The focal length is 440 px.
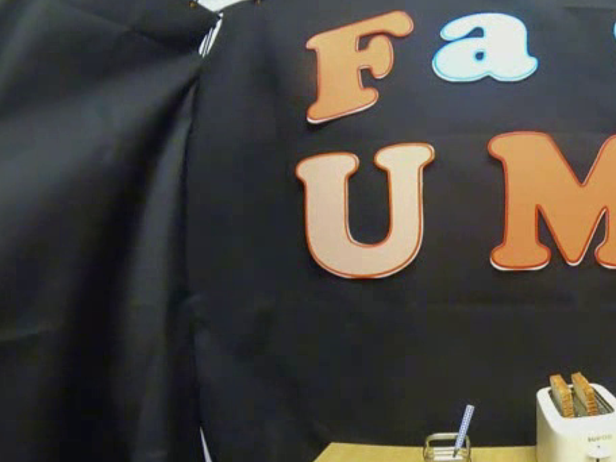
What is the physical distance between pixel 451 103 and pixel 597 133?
1.015 ft

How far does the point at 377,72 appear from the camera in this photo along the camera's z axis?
3.147 feet

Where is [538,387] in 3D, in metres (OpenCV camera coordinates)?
(0.417, 0.335, 0.694)

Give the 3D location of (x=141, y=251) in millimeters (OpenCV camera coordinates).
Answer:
(-387, 37, 963)

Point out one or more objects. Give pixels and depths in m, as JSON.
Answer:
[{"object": "straw", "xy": [465, 423], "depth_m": 0.601}]

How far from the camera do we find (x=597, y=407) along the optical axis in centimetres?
49.1

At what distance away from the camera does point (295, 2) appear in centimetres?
111.1

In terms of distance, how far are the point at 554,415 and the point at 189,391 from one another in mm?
787

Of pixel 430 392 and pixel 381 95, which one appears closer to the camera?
pixel 430 392

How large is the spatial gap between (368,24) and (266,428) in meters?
1.120

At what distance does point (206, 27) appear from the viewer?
48.22 inches

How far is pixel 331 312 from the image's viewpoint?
904mm

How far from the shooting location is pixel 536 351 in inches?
27.75

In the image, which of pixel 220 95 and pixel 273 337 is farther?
pixel 220 95

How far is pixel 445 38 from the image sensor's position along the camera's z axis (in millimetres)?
911

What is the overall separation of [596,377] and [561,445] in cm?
30.2

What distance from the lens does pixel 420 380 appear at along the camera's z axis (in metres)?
0.801

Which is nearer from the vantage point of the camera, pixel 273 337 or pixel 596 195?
pixel 596 195
